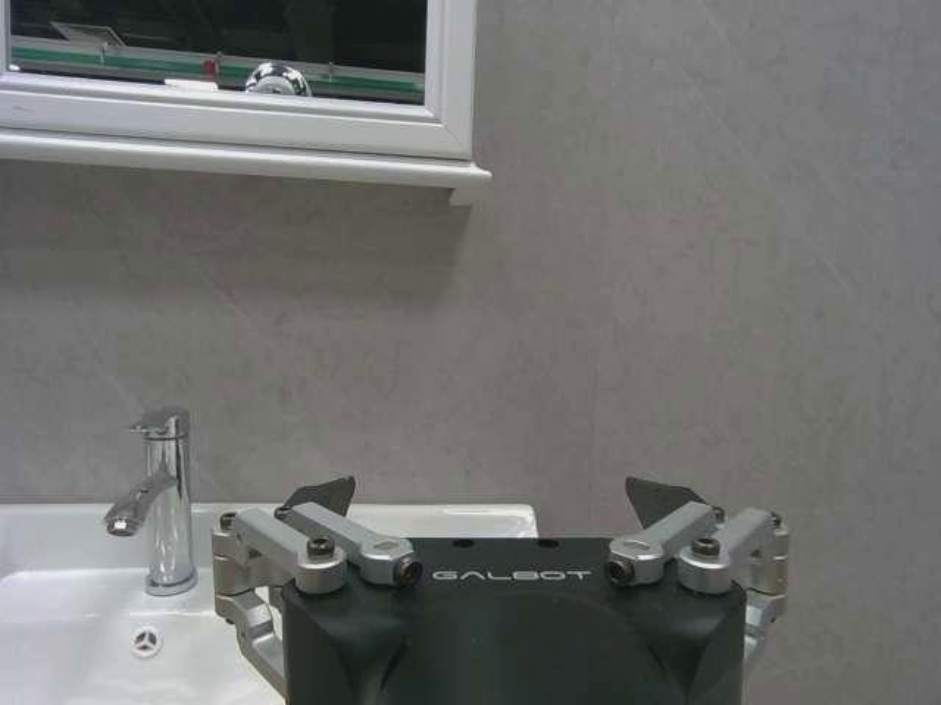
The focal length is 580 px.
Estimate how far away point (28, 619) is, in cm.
54.5
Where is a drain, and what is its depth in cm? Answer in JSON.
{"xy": [144, 642], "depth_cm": 54.7}
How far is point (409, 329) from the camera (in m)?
0.69
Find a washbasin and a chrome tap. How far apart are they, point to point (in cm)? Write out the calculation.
Washbasin: pixel (86, 639), depth ≈ 54.1 cm
Chrome tap: pixel (138, 507), depth ≈ 50.3 cm
Gap across the image ≈ 15.4 cm
Depth gap = 54.1 − 50.3 = 3.8 cm
Straight-line distance = √(gap across the image² + depth gap²) = √(15.4² + 3.8²) = 15.9 cm
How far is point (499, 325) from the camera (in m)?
0.70
